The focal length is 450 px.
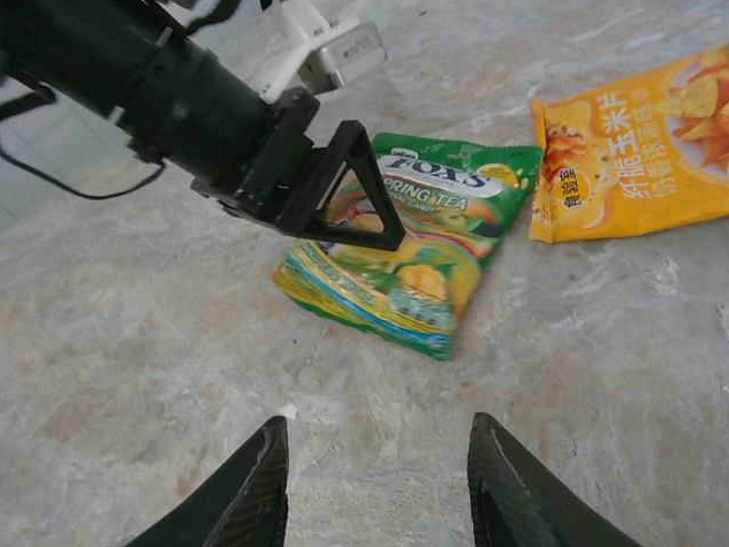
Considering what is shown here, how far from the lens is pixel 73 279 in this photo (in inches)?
15.74

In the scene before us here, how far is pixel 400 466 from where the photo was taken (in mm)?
234

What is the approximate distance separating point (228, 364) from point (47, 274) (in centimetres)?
23.8

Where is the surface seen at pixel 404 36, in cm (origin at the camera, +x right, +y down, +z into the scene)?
(4.5, -26.4, 49.8)

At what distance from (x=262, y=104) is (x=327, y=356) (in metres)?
0.152

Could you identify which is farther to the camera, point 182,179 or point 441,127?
point 182,179

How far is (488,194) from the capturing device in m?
0.295

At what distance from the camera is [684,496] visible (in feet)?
0.636

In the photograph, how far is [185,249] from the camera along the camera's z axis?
15.03 inches

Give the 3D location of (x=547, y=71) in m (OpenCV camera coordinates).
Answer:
(0.162, -0.178, 0.393)

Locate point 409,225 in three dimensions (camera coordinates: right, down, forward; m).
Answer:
(0.029, -0.031, 0.290)

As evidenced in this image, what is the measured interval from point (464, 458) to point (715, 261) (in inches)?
7.17

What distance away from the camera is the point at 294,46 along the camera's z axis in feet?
0.805

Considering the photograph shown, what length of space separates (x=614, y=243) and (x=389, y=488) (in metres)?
0.198

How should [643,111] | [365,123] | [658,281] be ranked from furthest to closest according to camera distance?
1. [365,123]
2. [643,111]
3. [658,281]

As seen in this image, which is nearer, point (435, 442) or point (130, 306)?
point (435, 442)

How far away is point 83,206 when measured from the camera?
46.7 cm

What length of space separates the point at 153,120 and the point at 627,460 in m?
0.270

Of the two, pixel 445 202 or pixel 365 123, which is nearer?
pixel 445 202

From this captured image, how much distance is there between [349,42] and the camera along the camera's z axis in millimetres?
247

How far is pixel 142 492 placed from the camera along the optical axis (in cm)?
26.4

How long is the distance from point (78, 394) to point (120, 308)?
0.072 metres

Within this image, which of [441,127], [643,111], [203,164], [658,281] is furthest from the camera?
[441,127]
